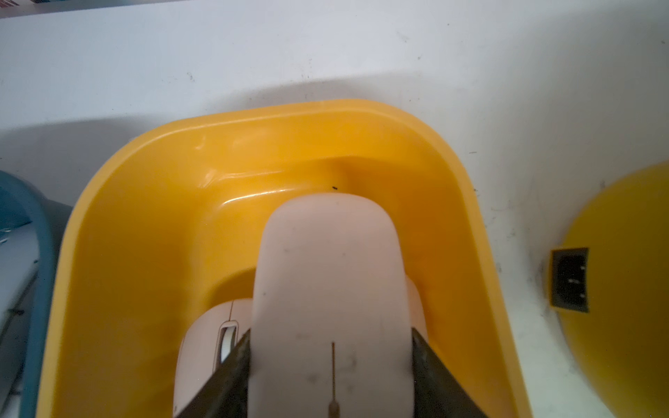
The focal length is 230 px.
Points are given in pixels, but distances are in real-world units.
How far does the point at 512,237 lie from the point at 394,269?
0.117m

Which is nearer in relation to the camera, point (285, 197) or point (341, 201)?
point (341, 201)

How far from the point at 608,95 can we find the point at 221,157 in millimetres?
277

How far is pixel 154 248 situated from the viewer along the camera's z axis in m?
0.122

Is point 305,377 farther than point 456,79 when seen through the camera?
No

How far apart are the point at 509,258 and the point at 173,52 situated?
11.46 inches

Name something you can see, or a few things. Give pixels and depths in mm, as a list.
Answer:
- yellow bin [144, 217]: 115 mm
- pale pink mouse [327, 290]: 84 mm

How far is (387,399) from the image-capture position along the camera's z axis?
2.95 inches

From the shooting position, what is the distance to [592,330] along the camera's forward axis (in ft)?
0.388

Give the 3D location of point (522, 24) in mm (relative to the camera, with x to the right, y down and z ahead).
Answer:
(157, -140, 193)

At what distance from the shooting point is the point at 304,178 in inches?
5.98

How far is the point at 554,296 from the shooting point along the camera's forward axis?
0.454ft

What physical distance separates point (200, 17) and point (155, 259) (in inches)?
7.67

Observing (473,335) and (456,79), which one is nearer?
(473,335)

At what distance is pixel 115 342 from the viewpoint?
99 millimetres

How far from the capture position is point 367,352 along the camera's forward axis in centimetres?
7.8

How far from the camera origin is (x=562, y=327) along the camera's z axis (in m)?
0.139

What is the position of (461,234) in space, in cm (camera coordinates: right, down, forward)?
(5.3, 1.1, 9.7)
